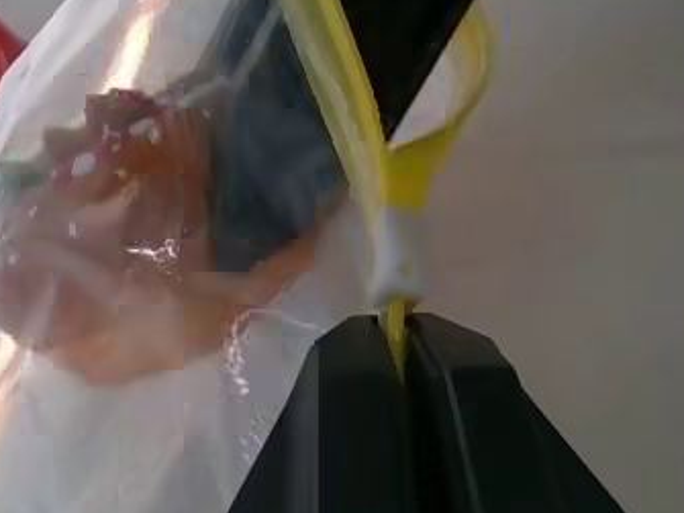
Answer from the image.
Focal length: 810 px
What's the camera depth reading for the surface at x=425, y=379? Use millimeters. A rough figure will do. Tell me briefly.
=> The surface at x=425, y=379 sits about 80 mm away.
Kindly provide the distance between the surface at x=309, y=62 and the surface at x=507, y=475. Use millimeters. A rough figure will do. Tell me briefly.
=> Looks like 67 mm.
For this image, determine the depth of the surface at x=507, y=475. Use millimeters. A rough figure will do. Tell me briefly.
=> Approximately 67 mm.
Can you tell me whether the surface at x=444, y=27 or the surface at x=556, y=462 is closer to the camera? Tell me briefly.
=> Pretty sure it's the surface at x=556, y=462.
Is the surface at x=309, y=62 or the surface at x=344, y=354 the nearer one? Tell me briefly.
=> The surface at x=344, y=354 is closest.
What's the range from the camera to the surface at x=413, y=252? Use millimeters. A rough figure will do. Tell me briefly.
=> Close to 97 mm.
